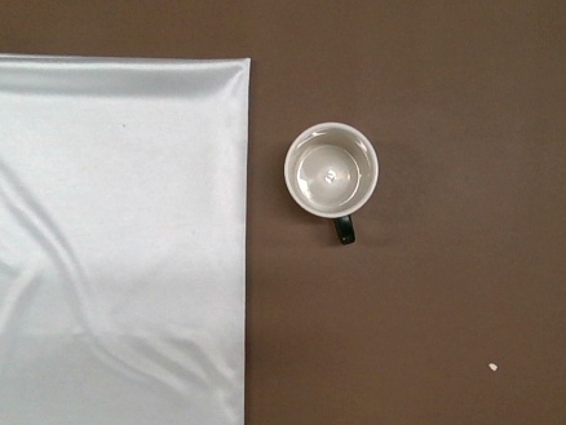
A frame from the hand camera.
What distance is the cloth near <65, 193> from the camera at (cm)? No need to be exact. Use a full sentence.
From the lens, the cloth near <65, 193> is about 60 centimetres away.

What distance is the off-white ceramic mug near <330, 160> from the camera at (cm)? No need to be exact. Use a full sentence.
From the lens, the off-white ceramic mug near <330, 160> is about 59 centimetres away.

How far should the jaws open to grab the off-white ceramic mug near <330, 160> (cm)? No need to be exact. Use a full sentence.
From the image, the width of the off-white ceramic mug near <330, 160> is estimated at 10 centimetres.

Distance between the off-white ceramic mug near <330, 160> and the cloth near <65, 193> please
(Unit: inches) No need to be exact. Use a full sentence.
Taking depth into account, the off-white ceramic mug near <330, 160> and the cloth near <65, 193> are 13 inches apart.

